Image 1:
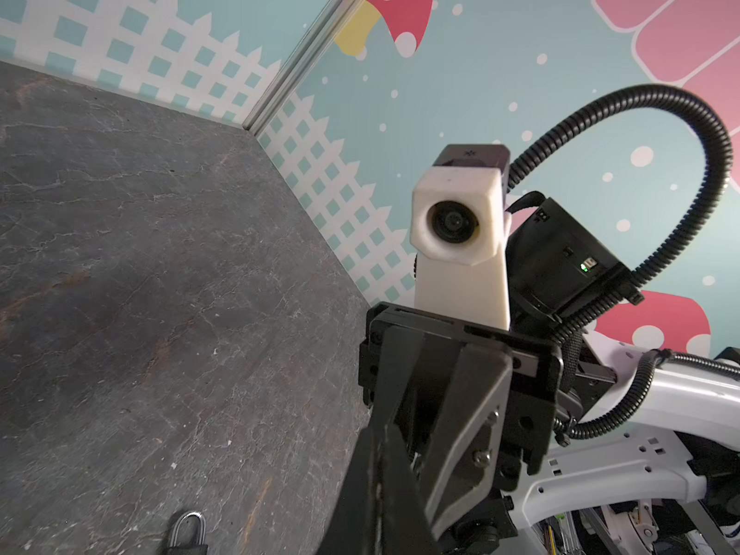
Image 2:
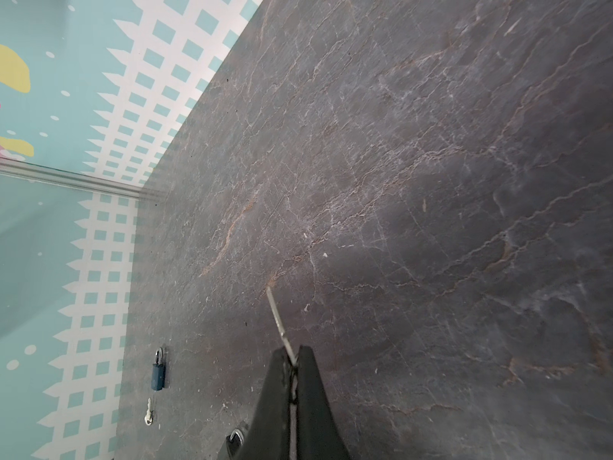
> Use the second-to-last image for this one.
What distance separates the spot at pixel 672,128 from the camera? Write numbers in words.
forty-nine centimetres
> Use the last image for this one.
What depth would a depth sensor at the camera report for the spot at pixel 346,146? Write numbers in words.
twenty-two centimetres
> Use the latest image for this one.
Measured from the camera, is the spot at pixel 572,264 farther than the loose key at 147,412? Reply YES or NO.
NO
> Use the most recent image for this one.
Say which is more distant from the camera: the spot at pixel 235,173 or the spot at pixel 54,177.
the spot at pixel 54,177
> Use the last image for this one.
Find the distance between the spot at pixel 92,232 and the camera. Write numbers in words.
seventy-seven centimetres
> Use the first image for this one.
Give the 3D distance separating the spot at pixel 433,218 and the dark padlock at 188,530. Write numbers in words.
thirty-one centimetres
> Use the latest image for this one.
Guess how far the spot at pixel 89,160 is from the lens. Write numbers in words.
seventy-one centimetres
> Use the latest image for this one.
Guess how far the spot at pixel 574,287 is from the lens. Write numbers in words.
twelve centimetres
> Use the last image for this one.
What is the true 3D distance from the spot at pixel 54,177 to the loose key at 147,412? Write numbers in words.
sixty-nine centimetres
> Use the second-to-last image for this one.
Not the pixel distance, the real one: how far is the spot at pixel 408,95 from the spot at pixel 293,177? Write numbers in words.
thirty-two centimetres
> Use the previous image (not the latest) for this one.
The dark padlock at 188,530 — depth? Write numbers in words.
twenty-seven centimetres
